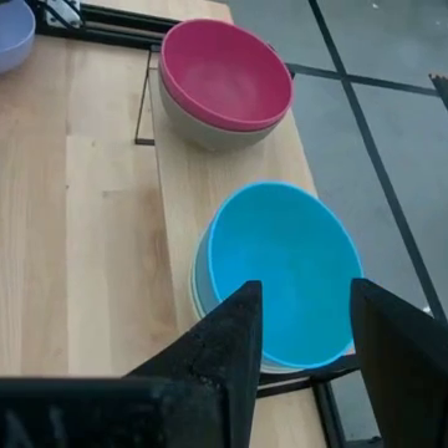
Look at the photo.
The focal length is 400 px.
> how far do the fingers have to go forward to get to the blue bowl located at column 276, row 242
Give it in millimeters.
approx. 250 millimeters
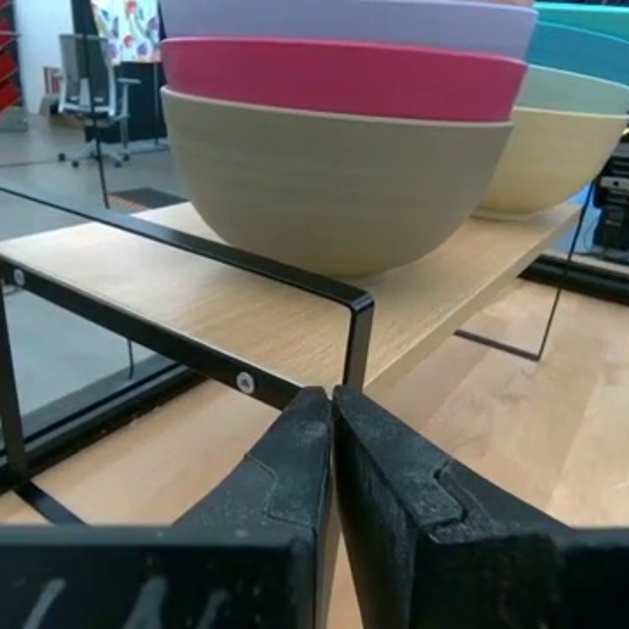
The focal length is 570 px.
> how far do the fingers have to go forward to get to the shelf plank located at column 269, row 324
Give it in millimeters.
approx. 105 millimeters
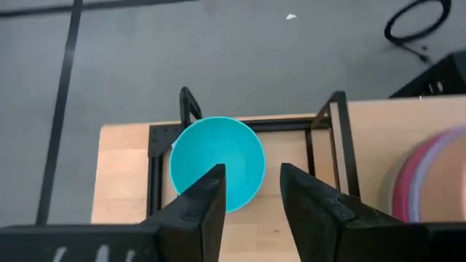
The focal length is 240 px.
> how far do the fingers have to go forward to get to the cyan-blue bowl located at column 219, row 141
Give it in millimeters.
approx. 290 millimeters
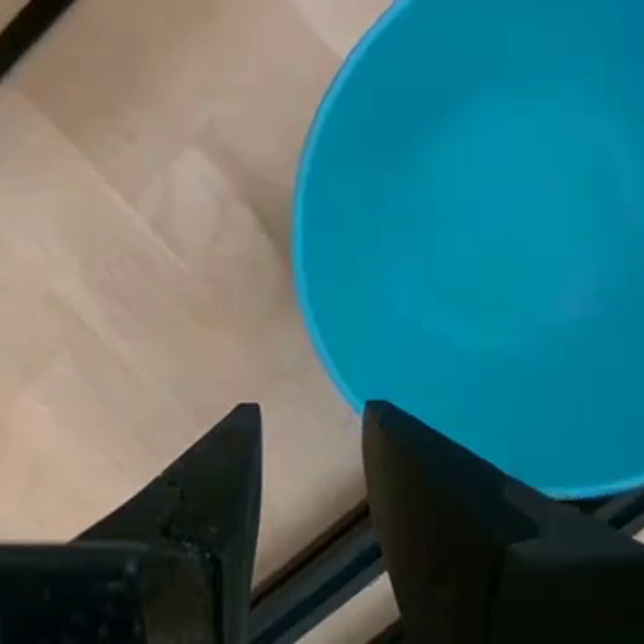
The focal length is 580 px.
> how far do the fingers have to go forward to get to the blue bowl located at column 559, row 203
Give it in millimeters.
approx. 104 millimeters
